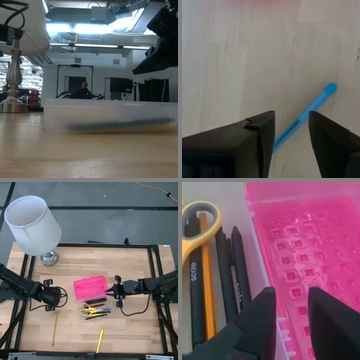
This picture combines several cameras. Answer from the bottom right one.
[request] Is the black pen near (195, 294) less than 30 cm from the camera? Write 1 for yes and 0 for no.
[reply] 1
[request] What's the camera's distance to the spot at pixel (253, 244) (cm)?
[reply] 24.1
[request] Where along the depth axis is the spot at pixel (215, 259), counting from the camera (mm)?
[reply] 239
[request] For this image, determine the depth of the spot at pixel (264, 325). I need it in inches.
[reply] 2.9
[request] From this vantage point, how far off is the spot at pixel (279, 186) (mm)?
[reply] 281
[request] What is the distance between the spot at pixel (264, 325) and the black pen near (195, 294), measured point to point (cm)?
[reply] 14.9
